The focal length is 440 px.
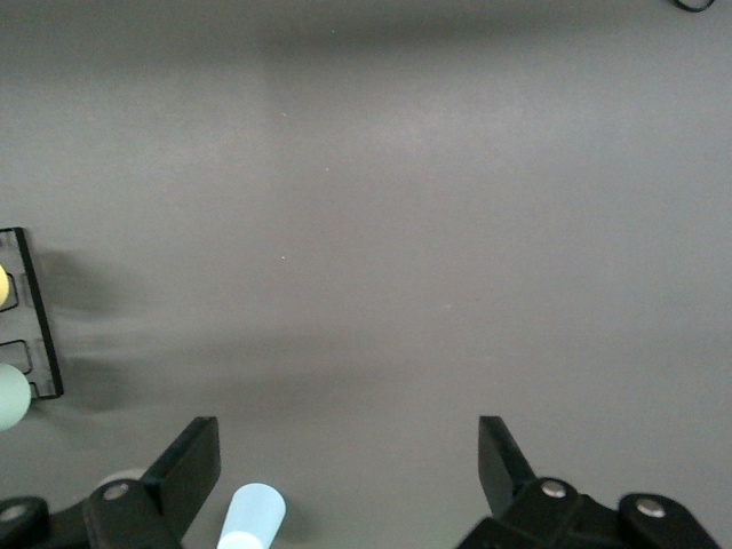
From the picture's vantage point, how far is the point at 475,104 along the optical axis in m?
0.522

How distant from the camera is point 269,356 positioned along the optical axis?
0.578m

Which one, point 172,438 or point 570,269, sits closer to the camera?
point 570,269

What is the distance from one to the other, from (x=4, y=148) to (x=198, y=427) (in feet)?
1.932

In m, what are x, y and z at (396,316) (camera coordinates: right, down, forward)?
(0.035, 0.051, 0.568)

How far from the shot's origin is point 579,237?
0.549 meters

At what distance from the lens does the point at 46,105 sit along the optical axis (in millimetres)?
524

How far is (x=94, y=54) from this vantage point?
51.3 cm

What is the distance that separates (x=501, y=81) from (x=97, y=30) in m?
0.474

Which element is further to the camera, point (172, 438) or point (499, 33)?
point (172, 438)

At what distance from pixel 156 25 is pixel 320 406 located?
506 mm

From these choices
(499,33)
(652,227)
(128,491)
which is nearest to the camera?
(128,491)

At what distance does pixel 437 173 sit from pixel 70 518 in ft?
1.621

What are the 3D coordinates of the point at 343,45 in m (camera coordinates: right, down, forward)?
(-0.029, -0.268, 0.511)

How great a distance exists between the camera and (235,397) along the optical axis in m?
0.588

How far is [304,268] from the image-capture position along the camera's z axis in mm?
557

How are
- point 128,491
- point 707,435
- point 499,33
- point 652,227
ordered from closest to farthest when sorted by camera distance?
point 128,491, point 499,33, point 652,227, point 707,435

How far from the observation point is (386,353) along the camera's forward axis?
22.72 inches

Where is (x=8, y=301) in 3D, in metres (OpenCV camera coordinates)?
(-0.465, 0.033, 0.566)

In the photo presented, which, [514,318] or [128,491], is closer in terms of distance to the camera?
[128,491]

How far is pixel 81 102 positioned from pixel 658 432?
851mm

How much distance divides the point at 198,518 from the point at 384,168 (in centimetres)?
54.7

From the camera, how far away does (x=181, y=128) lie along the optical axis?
1.731 feet
